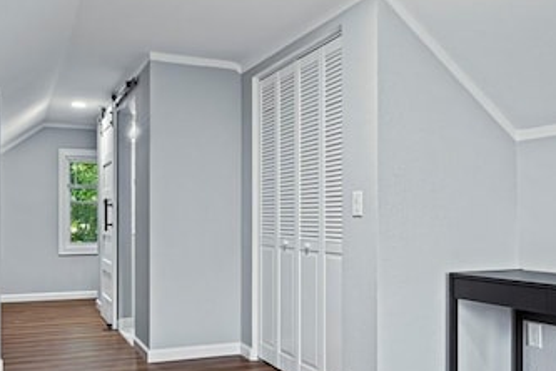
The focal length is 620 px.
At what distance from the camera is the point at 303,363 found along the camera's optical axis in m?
3.82

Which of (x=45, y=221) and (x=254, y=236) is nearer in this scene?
(x=254, y=236)

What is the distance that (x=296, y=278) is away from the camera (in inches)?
155

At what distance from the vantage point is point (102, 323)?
606 centimetres

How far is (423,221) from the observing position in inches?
122

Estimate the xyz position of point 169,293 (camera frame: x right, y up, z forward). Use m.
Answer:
(-0.78, -0.78, 4.37)

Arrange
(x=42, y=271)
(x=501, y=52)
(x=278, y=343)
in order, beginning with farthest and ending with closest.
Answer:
(x=42, y=271), (x=278, y=343), (x=501, y=52)

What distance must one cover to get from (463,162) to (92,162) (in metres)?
6.11

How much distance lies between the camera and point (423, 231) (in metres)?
3.10

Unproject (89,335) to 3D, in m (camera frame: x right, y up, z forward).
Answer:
(-1.70, -1.35, 5.45)

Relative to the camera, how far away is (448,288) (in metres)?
3.14

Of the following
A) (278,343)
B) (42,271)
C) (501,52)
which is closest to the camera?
(501,52)

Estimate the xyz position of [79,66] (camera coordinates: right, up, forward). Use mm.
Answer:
(-1541, 919, 4777)

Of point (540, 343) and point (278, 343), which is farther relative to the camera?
point (278, 343)

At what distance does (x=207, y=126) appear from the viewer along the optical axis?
15.0 feet

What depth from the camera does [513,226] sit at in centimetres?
335

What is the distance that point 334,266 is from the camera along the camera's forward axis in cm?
350

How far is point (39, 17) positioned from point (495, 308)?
113 inches

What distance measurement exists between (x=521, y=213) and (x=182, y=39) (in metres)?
2.34

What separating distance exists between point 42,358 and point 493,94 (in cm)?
362

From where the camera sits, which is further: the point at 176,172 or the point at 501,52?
the point at 176,172

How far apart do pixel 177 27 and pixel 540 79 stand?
6.92ft

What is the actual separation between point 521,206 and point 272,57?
1.88 metres
